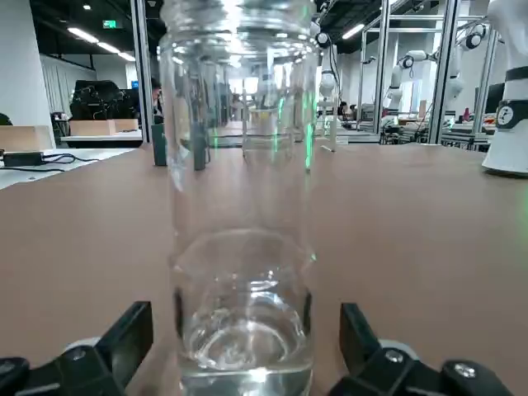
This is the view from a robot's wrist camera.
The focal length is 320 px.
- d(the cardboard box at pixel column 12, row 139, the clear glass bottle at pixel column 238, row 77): 58.6 in.
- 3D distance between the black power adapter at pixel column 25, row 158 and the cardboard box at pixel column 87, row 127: 54.4 in.
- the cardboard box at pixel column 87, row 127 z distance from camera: 82.8 in.
